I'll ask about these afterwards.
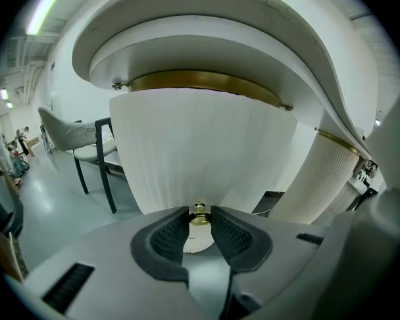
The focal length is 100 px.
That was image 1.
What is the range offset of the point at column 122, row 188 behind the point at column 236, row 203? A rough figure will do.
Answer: 26 inches
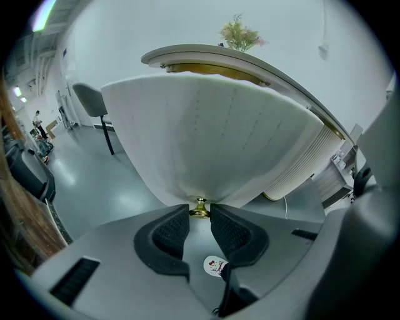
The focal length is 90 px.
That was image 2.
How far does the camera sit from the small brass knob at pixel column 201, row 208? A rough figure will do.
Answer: 4 inches
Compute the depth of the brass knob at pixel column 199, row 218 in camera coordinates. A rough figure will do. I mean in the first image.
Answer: 4 inches
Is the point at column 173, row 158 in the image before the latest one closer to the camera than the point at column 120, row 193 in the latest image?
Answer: yes
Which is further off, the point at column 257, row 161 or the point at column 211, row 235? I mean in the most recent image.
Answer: the point at column 211, row 235
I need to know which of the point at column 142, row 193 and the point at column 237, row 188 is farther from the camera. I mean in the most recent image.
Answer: the point at column 142, row 193
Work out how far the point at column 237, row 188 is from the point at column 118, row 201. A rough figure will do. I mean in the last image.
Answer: 35 inches
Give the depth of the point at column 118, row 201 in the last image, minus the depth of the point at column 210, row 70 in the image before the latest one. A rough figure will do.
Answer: 19 inches
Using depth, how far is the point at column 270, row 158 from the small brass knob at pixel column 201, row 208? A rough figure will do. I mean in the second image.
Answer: 3 inches
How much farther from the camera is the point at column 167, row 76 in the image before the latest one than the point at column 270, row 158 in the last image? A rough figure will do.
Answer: 1 inch
